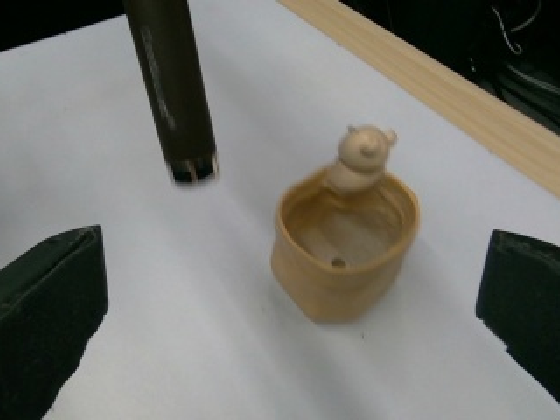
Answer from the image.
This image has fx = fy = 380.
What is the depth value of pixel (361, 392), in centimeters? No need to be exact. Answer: 22 cm
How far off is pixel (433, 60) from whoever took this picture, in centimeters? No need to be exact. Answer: 45 cm
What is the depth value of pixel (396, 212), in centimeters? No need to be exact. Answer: 23 cm
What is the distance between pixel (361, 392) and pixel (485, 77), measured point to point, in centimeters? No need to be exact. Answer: 159 cm
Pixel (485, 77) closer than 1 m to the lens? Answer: no
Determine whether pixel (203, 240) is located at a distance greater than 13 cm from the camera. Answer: yes
